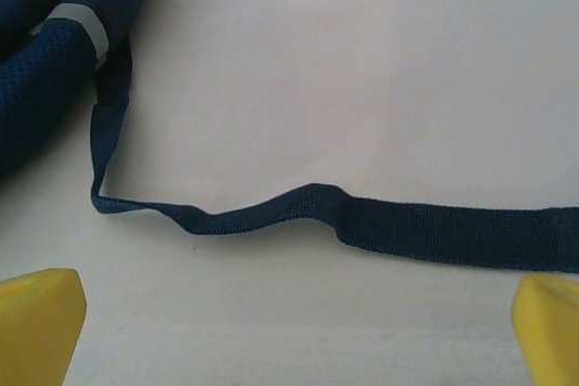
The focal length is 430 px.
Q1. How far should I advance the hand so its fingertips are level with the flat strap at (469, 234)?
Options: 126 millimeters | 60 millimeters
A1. 60 millimeters

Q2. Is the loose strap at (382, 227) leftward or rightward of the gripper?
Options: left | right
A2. right

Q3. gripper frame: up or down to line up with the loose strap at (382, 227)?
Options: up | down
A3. down

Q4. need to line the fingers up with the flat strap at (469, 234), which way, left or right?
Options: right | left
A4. right

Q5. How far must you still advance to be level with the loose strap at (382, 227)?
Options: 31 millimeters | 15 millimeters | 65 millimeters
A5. 65 millimeters

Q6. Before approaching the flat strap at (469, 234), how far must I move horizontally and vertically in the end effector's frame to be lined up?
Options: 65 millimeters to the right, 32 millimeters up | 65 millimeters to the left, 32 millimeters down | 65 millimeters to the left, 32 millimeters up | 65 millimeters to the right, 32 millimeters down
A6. 65 millimeters to the right, 32 millimeters down

